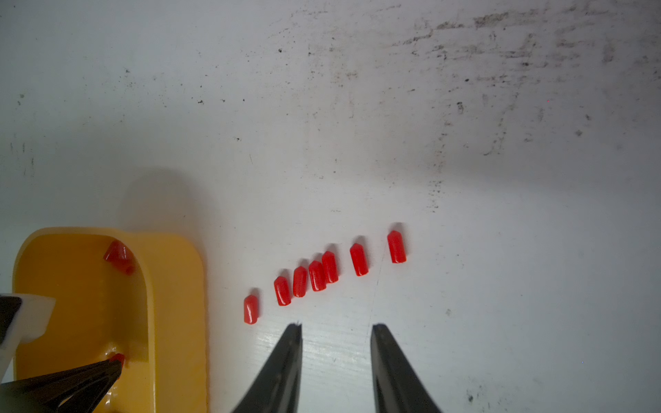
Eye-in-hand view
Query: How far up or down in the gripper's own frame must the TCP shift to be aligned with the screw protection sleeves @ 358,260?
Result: 1.4 in down
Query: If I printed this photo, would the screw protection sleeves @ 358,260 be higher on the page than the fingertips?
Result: yes
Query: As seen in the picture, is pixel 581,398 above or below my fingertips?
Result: below
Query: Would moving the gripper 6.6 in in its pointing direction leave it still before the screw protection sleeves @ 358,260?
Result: no
